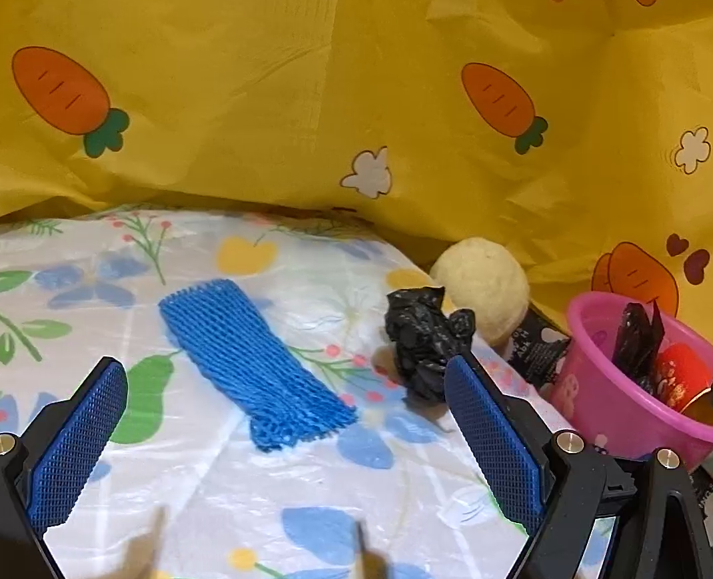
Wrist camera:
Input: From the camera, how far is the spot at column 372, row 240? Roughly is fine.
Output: 50 centimeters.
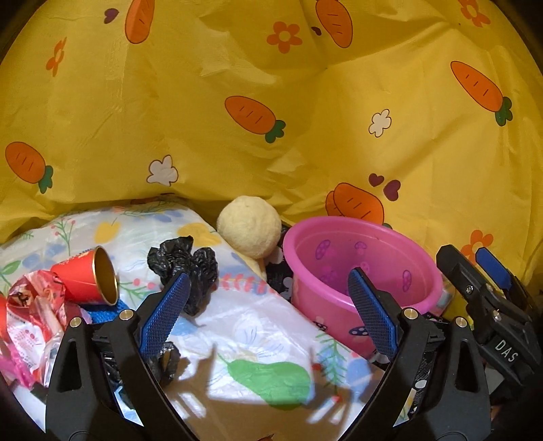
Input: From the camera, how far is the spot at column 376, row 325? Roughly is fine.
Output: 7 centimeters.
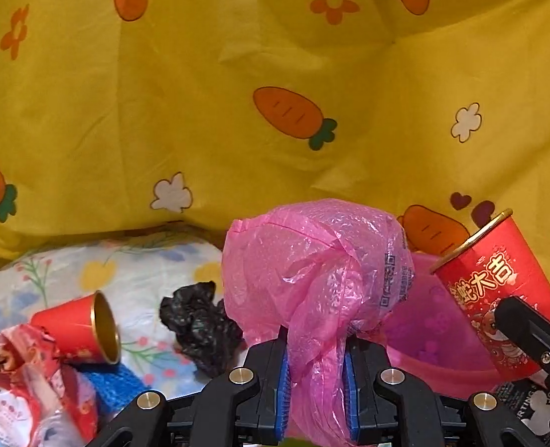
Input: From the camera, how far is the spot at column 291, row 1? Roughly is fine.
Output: 40 centimeters.
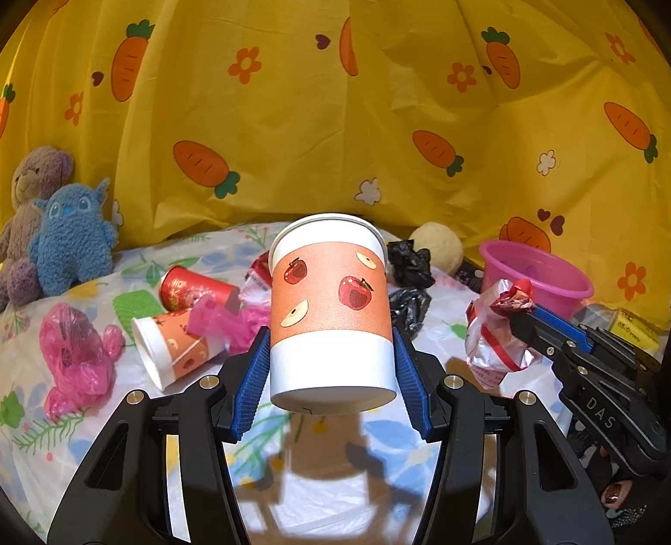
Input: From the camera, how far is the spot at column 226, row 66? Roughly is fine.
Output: 37 centimeters.
